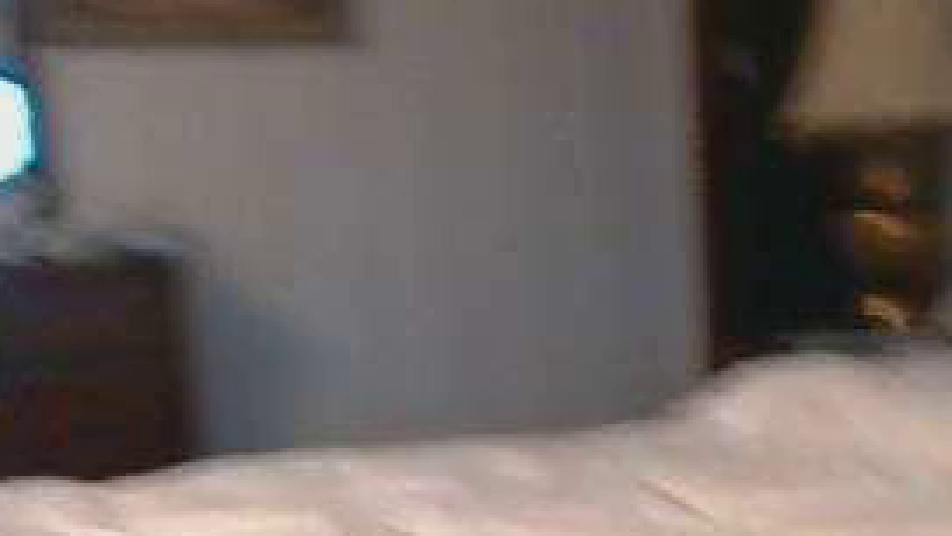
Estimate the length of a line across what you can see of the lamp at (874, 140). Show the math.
Physical span ≈ 34.0 cm
Edge pixels: (779, 115), (934, 157)
Apparent span = √((934 − 779)² + (157 − 115)²) = 161 px
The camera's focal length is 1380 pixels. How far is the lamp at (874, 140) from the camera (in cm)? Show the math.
Depth = focal length × physical span / apparent span = 1380 × 34.0 / 161 = 291.4 cm
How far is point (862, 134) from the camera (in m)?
2.80
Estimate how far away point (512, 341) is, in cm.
400.2
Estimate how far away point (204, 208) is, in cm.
359.6
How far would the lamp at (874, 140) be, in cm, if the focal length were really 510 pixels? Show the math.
Depth = focal length × physical span / apparent span = 510 × 34.0 / 161 = 107.7 cm
